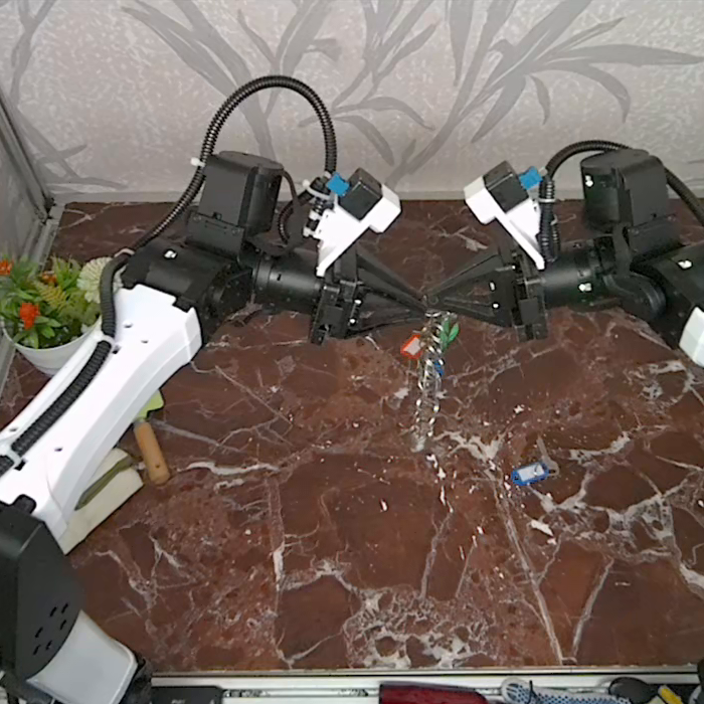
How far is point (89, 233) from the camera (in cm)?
120.0
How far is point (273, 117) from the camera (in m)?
1.168
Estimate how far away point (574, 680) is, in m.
0.792
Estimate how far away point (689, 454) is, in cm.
95.6
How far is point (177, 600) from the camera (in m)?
0.835
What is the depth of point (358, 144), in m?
1.223
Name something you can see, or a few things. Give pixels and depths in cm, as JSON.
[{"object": "key with blue tag", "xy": [537, 472], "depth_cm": 92.7}]
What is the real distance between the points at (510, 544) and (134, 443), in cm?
48.2
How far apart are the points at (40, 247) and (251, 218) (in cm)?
72.9
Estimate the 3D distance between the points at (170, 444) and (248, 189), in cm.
48.8
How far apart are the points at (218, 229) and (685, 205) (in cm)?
39.4
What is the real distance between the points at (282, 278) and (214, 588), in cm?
42.0
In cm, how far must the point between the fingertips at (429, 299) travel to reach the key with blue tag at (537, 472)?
36.2
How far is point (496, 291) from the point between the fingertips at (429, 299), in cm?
6.3
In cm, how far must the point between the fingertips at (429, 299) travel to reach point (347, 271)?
9.3
